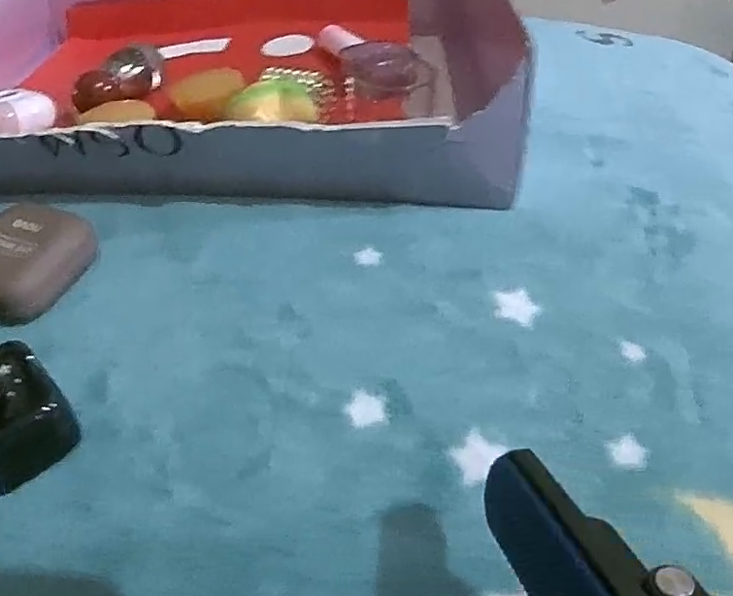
1. Estimate the real-world distance between the surface at 685,349 and the surface at 512,100. (Unit: cm)
10.1 cm
2. Do you think the surface at 652,107 or the surface at 503,359 is closer to the camera?
The surface at 503,359
3. Please compute the straight-line distance between the surface at 483,299 and the surface at 503,359. (Unit: cm)
2.6 cm
4. How far away from the viewer does the surface at 512,100 sit (cm)?
19.4 cm
